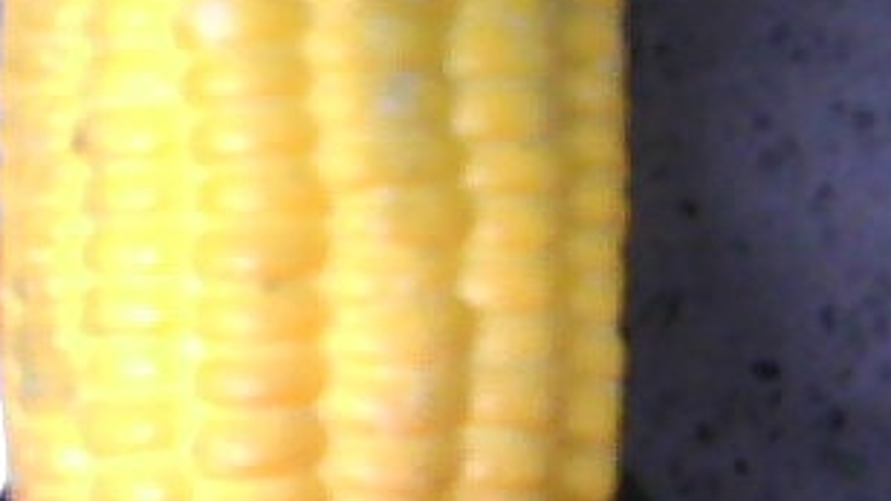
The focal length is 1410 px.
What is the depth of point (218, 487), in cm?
8.2
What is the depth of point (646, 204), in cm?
13.6
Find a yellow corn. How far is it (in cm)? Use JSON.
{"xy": [313, 108], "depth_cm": 8.4}
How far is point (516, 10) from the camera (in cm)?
8.8
